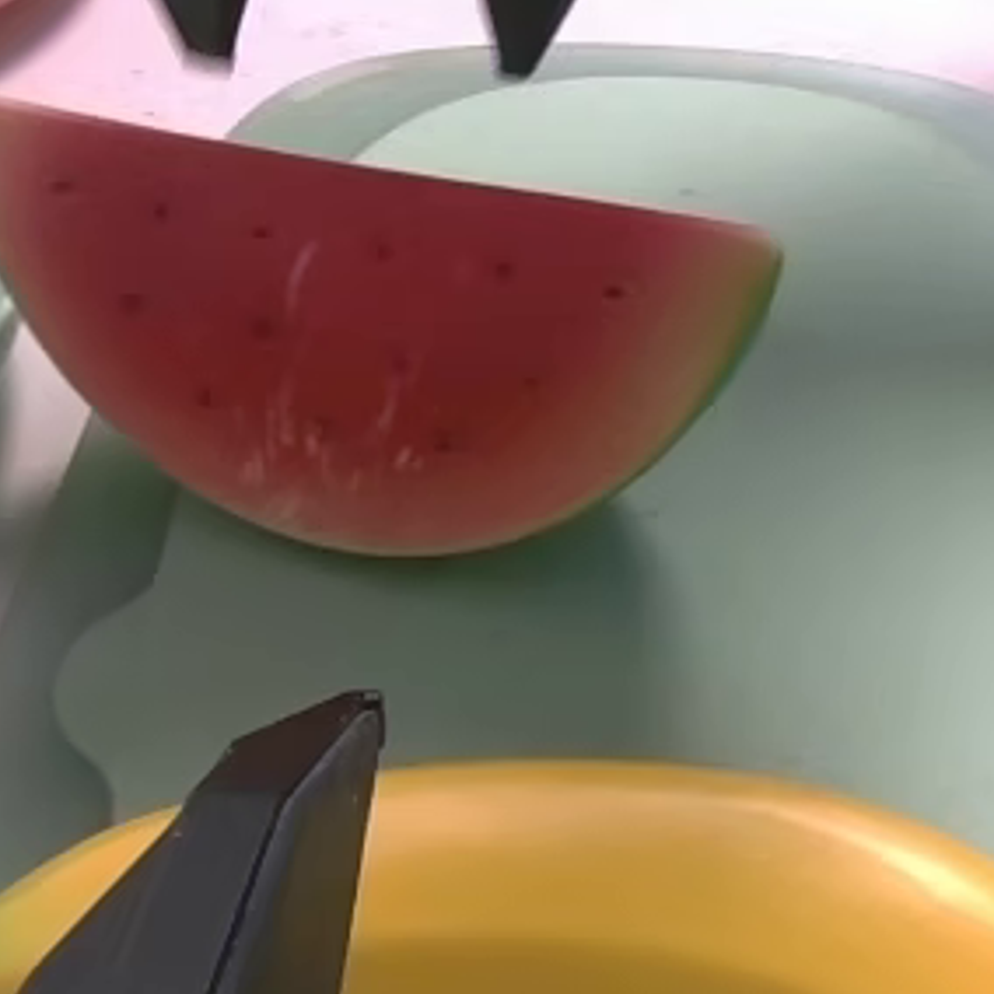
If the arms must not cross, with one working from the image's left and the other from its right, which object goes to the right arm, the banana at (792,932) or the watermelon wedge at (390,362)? The banana.
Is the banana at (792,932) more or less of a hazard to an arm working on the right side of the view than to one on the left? More.
